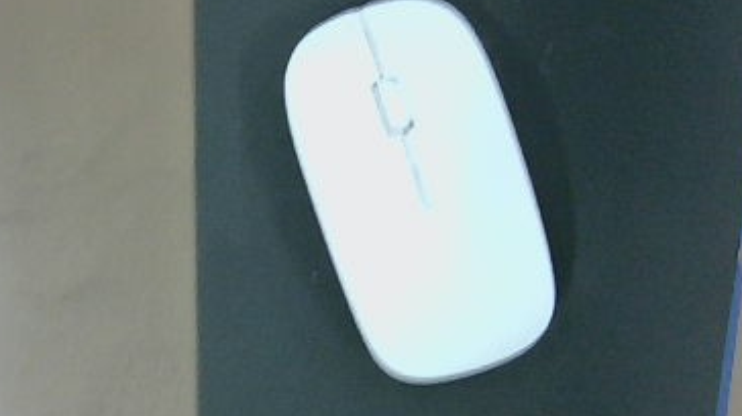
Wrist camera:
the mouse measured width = 2 inches
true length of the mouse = 4 inches
